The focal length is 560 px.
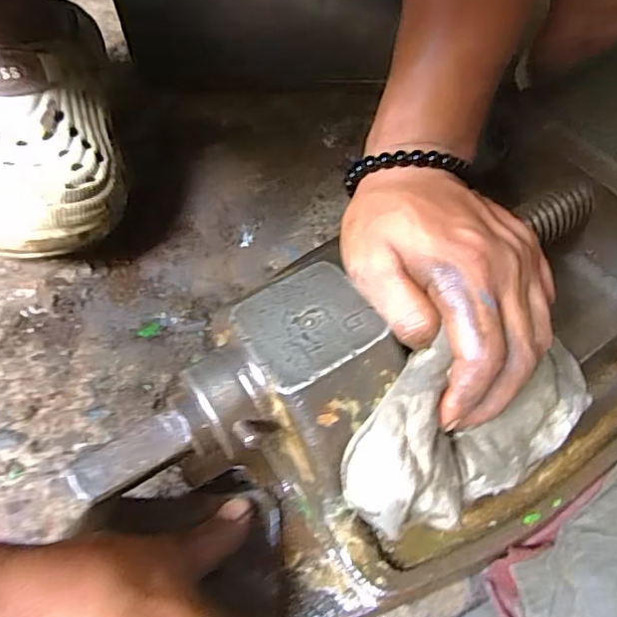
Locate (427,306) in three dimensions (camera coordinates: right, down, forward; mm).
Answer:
(52, -1, 234)

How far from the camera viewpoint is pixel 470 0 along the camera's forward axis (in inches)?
9.76

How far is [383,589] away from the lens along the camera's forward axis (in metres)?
0.268

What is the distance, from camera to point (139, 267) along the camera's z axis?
0.461 m

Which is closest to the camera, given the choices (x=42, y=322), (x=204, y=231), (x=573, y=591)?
(x=573, y=591)

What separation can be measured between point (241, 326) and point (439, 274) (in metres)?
0.087

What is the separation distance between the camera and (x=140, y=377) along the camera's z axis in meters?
0.398

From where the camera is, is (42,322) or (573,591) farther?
(42,322)

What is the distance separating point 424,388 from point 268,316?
7.5cm

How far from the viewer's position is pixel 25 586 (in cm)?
20.6

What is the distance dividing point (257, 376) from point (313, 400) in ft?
0.082

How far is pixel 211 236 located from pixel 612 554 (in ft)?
1.197

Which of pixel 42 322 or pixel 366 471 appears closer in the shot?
pixel 366 471

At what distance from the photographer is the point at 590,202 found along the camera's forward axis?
0.312m

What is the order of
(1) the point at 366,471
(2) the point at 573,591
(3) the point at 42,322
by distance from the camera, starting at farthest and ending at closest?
(3) the point at 42,322, (2) the point at 573,591, (1) the point at 366,471

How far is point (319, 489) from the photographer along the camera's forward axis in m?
0.252

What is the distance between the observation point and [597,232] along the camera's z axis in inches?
12.31

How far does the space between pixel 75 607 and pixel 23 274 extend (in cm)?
28.9

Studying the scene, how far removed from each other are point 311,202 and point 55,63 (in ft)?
0.659

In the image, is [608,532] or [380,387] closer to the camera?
[380,387]

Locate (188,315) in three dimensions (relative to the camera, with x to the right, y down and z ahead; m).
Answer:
(-0.079, 0.006, 0.427)

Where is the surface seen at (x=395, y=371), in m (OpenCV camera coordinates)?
(0.040, 0.028, 0.242)

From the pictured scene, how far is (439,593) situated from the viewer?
0.292 m
